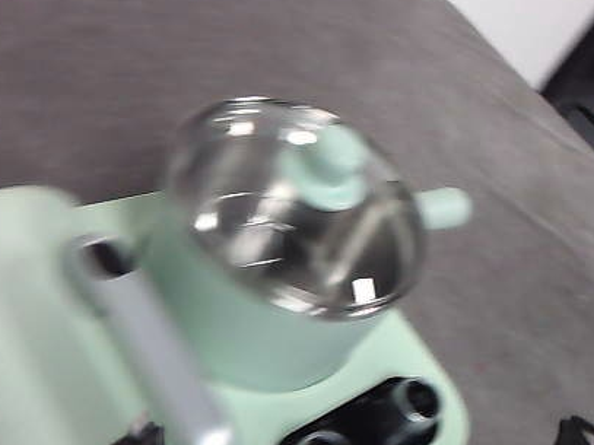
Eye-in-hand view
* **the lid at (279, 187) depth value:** 37 cm
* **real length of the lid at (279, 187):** 15 cm
